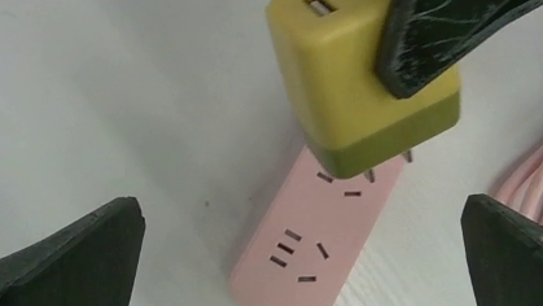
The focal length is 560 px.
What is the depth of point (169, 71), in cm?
27.1
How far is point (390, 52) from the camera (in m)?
0.118
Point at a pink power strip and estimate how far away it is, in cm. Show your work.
Position in the image: (298, 258)
Edge pixels: (273, 203), (361, 249)
Size in the image = √((361 − 273)² + (249 − 203)²) = 99 px
Real size ≈ 4.3 cm
Distance from the camera = focal length × real size ÷ size in the image = 560 × 4.3 ÷ 99 = 24.3 cm
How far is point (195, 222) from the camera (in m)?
0.259
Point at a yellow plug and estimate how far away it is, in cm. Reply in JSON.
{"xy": [363, 126], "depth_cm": 13.3}
